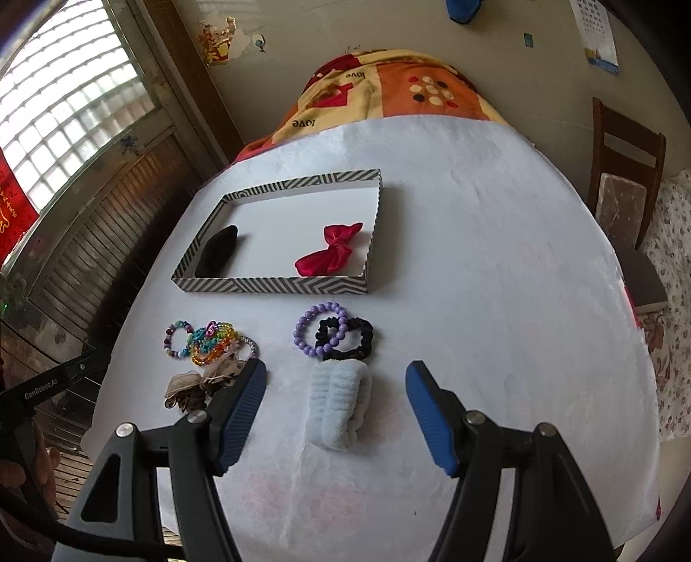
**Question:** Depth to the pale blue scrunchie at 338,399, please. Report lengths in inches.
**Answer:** Looks like 8.4 in.

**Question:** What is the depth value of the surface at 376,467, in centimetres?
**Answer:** Around 20.1 cm.

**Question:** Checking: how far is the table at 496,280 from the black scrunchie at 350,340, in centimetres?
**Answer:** Around 18.7 cm, point to point.

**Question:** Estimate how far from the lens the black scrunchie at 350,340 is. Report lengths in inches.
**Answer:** Roughly 11.1 in from the viewpoint.

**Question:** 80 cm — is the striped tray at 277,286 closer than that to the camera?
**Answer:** yes

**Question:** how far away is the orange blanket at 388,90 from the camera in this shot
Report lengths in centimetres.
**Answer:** Its depth is about 48.7 cm.

